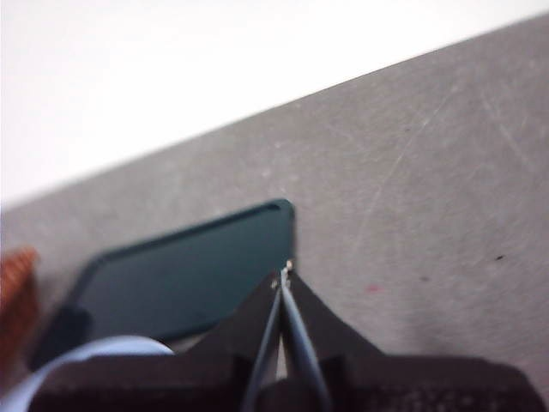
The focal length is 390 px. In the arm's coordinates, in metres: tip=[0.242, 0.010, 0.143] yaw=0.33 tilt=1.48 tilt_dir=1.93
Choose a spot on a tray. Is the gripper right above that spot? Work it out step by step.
Tray: at (190, 270)
Where the gripper would land: below the picture
Gap right in the picture: about -0.135 m
Gap up in the picture: about 0.216 m
Picture right, in the arm's axes = (cos(yaw), sin(yaw)) = (cos(0.33), sin(0.33)) = (0.946, 0.324)
Picture up, in the arm's axes = (-sin(yaw), cos(yaw)) = (-0.324, 0.946)
Move = gap right * picture right + gap up * picture up = -0.135 * (0.946, 0.324) + 0.216 * (-0.324, 0.946) = (-0.198, 0.161) m
Goal = tip + move = (0.242, 0.010) + (-0.198, 0.161) = (0.044, 0.171) m
Length of the move = sqrt((-0.198)^2 + 0.161^2) = 0.255 m
Lined up (within 0.02 m)? 0.255 >= 0.02, so no
